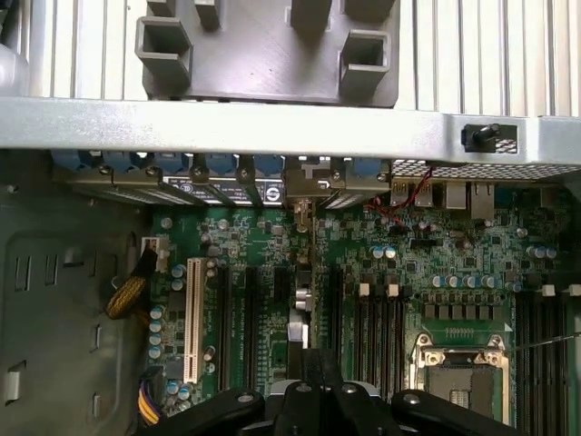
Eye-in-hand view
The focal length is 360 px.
**Question:** How far is the spot at (x=226, y=202) from me, looking through this camera? I need it in cm.
**Answer:** Approx. 23.9 centimetres

**Question:** Camera-to-spot at (x=140, y=196) range? I need it in cm.
**Answer:** Approx. 20.5 centimetres

**Question:** Need to know if the spot at (x=250, y=371) is further from the camera than the spot at (x=184, y=193). Write 1 for yes and 0 for no.
**Answer:** 1

